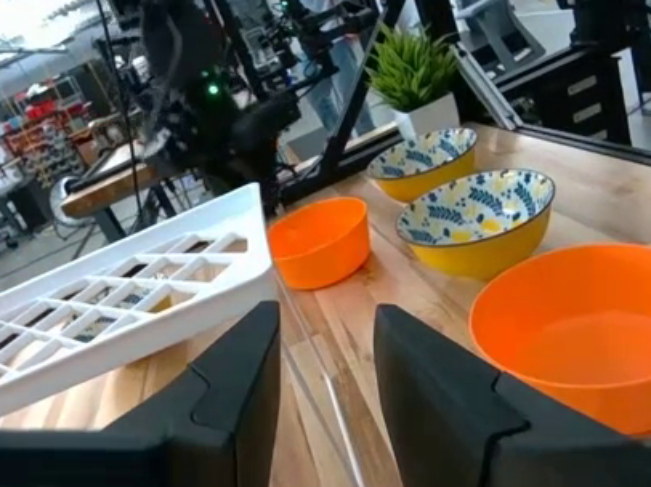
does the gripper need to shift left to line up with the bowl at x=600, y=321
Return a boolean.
false
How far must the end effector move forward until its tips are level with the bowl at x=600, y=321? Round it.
18 centimetres ahead.
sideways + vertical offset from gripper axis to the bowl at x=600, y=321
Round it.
Move 18 centimetres right and 10 centimetres down.
